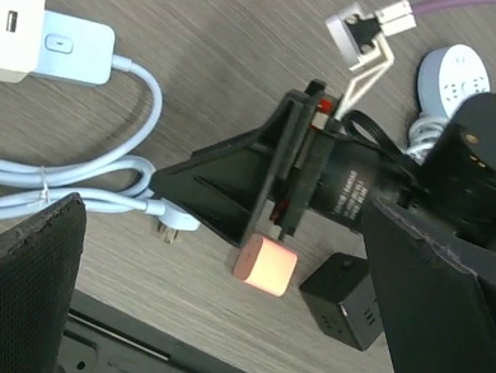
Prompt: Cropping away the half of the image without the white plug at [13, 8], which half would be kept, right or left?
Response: Left

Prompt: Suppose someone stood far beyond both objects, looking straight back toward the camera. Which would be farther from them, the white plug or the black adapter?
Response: The white plug

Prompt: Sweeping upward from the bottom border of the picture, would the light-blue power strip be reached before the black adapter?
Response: No

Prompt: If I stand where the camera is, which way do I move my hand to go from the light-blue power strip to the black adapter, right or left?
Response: Right

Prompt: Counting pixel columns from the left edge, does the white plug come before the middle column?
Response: Yes

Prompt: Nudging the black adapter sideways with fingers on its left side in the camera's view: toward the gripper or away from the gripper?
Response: Away from the gripper

